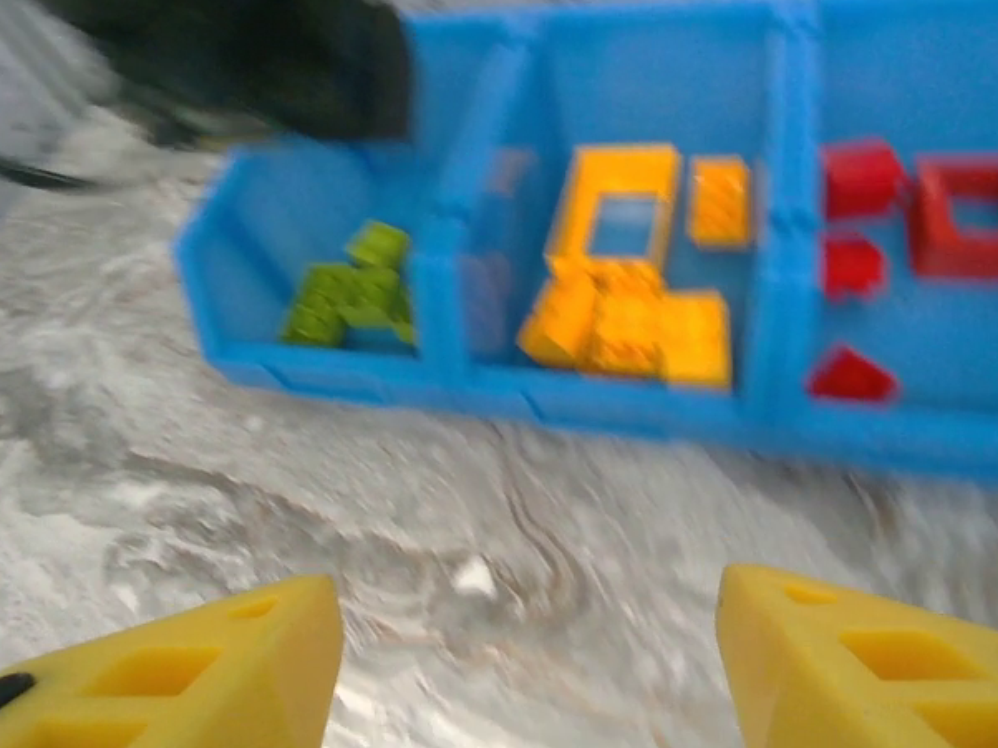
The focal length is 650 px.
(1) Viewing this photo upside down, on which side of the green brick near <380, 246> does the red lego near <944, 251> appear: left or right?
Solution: left
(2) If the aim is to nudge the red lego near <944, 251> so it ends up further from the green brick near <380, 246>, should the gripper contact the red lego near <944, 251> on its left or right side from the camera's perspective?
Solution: left
